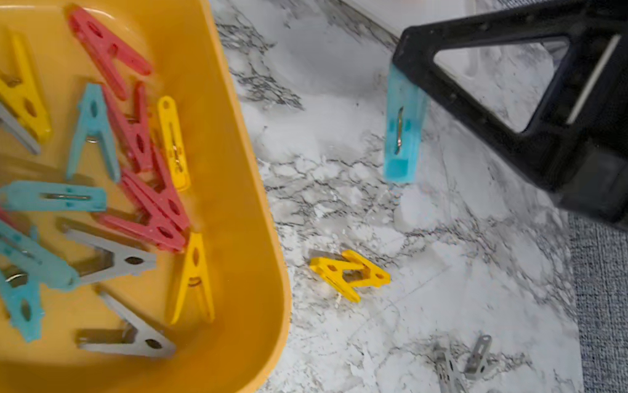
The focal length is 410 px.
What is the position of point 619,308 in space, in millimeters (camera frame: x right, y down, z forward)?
(412, 150, 696)

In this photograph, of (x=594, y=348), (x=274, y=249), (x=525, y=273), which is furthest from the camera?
(x=594, y=348)

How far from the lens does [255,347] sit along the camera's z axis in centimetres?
22.4

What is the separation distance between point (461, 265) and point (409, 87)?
0.33 metres

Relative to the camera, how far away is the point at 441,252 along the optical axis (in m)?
0.47

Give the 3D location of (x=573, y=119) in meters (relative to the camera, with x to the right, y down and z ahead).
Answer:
(0.084, -0.024, 0.167)

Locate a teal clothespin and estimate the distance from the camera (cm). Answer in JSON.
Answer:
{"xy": [403, 131], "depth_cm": 22.1}

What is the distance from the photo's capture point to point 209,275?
259 mm

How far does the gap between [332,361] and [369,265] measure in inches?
3.23

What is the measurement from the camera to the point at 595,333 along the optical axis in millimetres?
701

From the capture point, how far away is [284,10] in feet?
1.21

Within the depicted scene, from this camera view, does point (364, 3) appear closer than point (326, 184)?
No

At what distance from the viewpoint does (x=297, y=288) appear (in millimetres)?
323

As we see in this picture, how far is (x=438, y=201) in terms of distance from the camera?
1.603 feet

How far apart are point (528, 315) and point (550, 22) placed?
0.49m

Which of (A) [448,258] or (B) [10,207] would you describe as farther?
(A) [448,258]

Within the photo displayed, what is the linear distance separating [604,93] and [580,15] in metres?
0.03

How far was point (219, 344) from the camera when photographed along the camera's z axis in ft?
0.78
